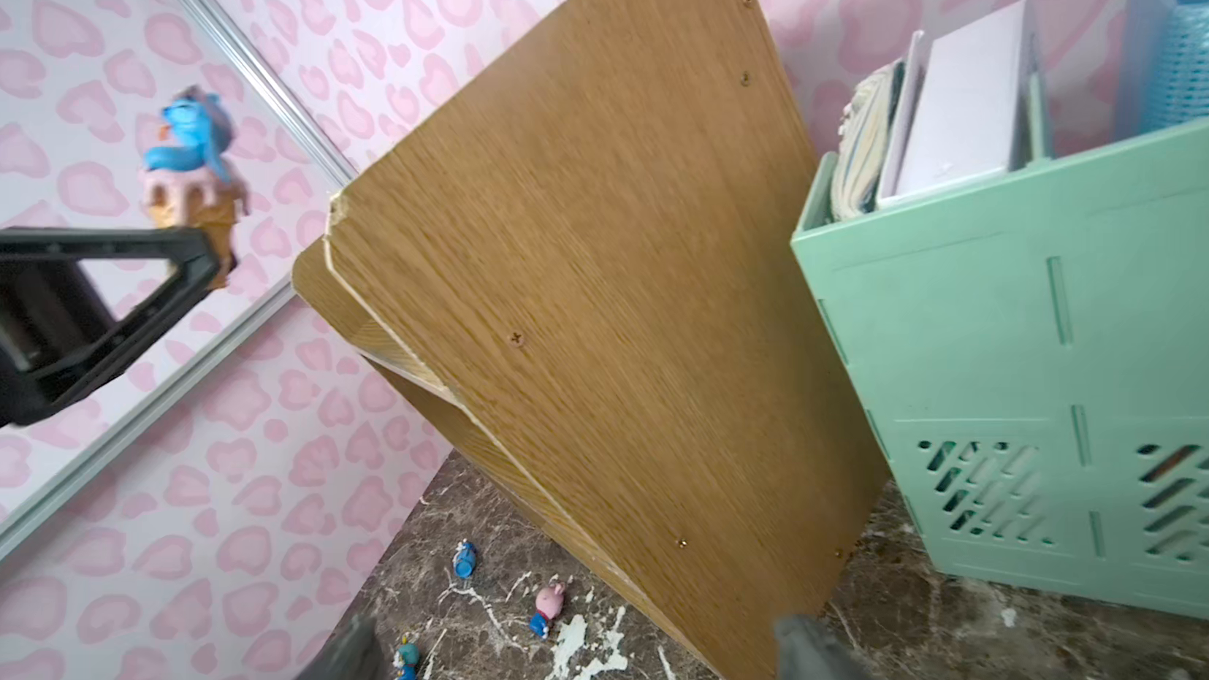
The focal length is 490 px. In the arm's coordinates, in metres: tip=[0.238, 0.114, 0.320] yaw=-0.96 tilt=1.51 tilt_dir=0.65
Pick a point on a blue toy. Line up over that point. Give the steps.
Blue toy: at (199, 123)
Spot straight below the gripper: below the picture
Gap right in the picture ~ -0.092 m
Gap up in the picture ~ 0.163 m
Picture right, in the arm's axes = (cos(yaw), sin(yaw)) = (cos(-0.96), sin(-0.96)) = (0.574, -0.819)
Picture up, in the arm's axes = (-sin(yaw), cos(yaw)) = (0.819, 0.574)
Move = gap right * picture right + gap up * picture up = -0.092 * (0.574, -0.819) + 0.163 * (0.819, 0.574) = (0.081, 0.169) m
Target = tip + move = (0.238, 0.114) + (0.081, 0.169) = (0.319, 0.283) m
Length of the move = sqrt(0.081**2 + 0.169**2) = 0.187 m
Lined up to begin with (within 0.02 m)? 0.187 >= 0.02, so no
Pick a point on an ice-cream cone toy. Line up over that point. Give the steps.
Ice-cream cone toy: at (194, 188)
Spot straight below the gripper: below the picture
Gap right in the picture ~ -0.106 m
Gap up in the picture ~ 0.151 m
Picture right, in the arm's axes = (cos(yaw), sin(yaw)) = (cos(-0.96), sin(-0.96)) = (0.574, -0.819)
Picture up, in the arm's axes = (-sin(yaw), cos(yaw)) = (0.819, 0.574)
Move = gap right * picture right + gap up * picture up = -0.106 * (0.574, -0.819) + 0.151 * (0.819, 0.574) = (0.063, 0.173) m
Target = tip + move = (0.238, 0.114) + (0.063, 0.173) = (0.301, 0.287) m
Length of the move = sqrt(0.063**2 + 0.173**2) = 0.184 m
Lined up to begin with (within 0.02 m)? 0.184 >= 0.02, so no
